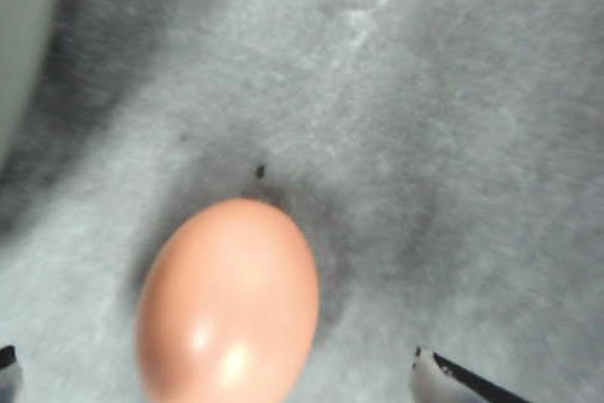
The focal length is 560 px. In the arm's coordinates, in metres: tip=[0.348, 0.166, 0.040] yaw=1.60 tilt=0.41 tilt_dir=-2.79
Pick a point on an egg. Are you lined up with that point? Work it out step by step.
Egg: at (229, 321)
Spot straight below the gripper: (218, 361)
Error right in the image: about 0.003 m
Error up in the image: about 0.010 m
Image right, in the arm's axes = (cos(yaw), sin(yaw)) = (cos(1.60), sin(1.60)) = (-0.029, 1.000)
Image up, in the arm's axes = (-sin(yaw), cos(yaw)) = (-1.000, -0.029)
Move = error right * image right + error up * image up = 0.003 * (-0.029, 1.000) + 0.010 * (-1.000, -0.029) = (-0.010, 0.003) m
Target = tip + move = (0.348, 0.166) + (-0.010, 0.003) = (0.338, 0.169) m
Length of the move = sqrt((-0.010)^2 + 0.003^2) = 0.010 m
Lined up (within 0.02 m)? 0.010 < 0.02, so yes
